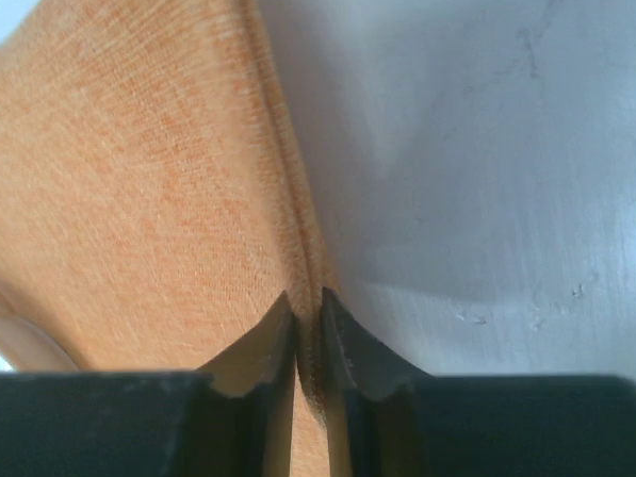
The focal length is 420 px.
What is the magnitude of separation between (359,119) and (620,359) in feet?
0.33

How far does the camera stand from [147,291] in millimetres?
210

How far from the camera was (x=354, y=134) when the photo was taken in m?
0.12

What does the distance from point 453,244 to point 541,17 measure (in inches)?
2.39

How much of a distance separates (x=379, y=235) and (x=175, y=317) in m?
0.12

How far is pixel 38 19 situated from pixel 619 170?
196 millimetres

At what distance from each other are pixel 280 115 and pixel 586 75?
0.08 m

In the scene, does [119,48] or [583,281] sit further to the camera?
[119,48]

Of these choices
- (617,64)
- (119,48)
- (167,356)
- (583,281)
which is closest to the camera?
(617,64)

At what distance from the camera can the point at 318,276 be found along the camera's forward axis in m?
0.14

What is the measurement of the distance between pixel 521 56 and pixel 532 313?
0.07m

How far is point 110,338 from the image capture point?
0.26 m

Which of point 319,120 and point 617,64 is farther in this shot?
point 319,120

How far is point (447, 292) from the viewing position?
13.4 cm

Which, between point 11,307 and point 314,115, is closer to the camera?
point 314,115

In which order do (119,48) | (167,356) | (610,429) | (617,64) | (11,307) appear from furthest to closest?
(11,307) > (167,356) > (119,48) > (617,64) > (610,429)

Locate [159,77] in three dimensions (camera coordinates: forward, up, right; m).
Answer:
(0.140, 0.054, -0.054)

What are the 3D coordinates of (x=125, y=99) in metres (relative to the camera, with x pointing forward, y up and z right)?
(0.153, 0.051, -0.071)

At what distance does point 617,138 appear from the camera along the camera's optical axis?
9.5 centimetres

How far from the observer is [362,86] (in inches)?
4.54

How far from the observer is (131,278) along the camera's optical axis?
0.21 m

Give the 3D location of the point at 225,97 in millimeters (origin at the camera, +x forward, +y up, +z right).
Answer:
(130, 44, -29)

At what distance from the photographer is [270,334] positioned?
0.10 meters
